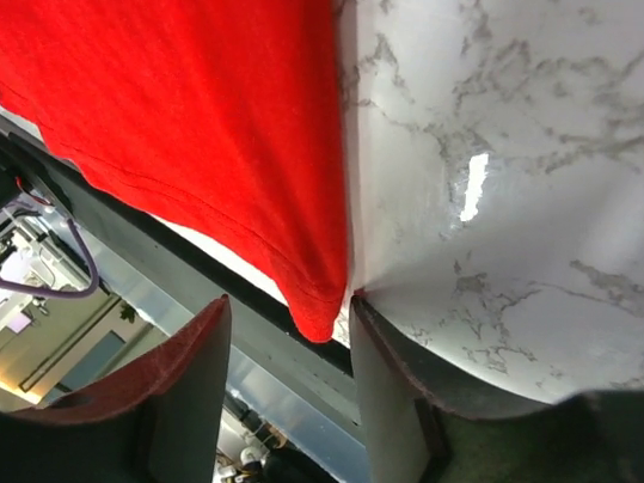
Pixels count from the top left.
### How much farther away does the surface at (127, 268) sit than the surface at (117, 74)?
34.6 centimeters

### I'm checking: the surface at (30, 360) further than 200 centimeters from the camera? (yes/no)
yes

### Need to know the nearer one: the surface at (300, 422) or the surface at (439, 236).
the surface at (439, 236)

### What depth does the camera see the surface at (235, 24) at?
7.9 centimeters

### From where this photo was taken, how far away is the surface at (374, 170)?
9.3 centimeters

### what is distance between the surface at (374, 170) and the surface at (117, 74)
8.1 centimeters

### Estimate the real-world distance between the surface at (30, 360) and the surface at (127, 268).
435.8 centimeters

### Measure the straight-line distance from the surface at (235, 24) to the surface at (439, 236).
5.5 centimeters

